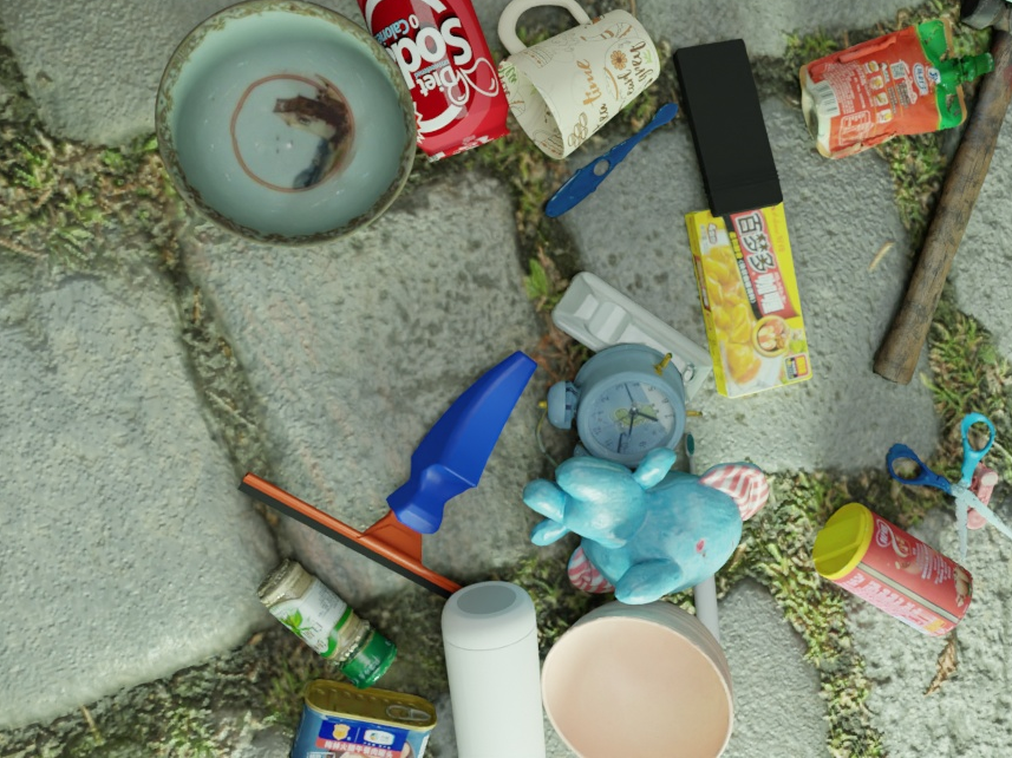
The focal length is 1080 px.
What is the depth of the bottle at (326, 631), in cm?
80.2
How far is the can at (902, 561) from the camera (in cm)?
90.3
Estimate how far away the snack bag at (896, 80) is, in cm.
85.7
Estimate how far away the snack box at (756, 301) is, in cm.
86.7
